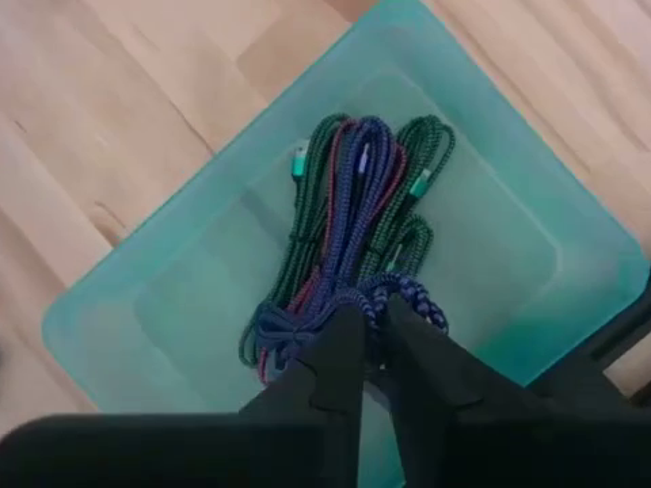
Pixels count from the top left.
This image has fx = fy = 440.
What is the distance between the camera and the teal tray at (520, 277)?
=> 10.4 inches
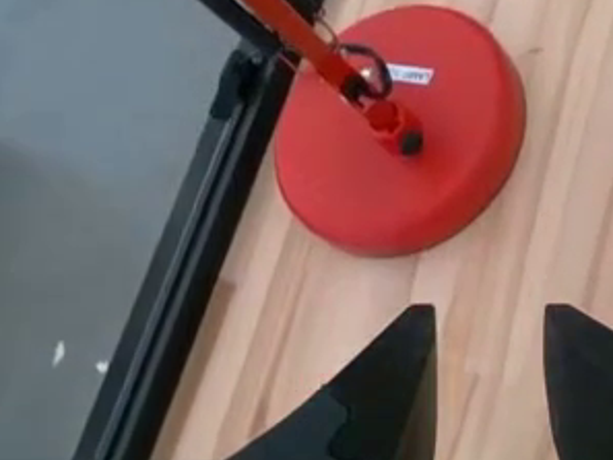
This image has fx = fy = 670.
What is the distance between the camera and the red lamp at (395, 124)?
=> 12.9 inches
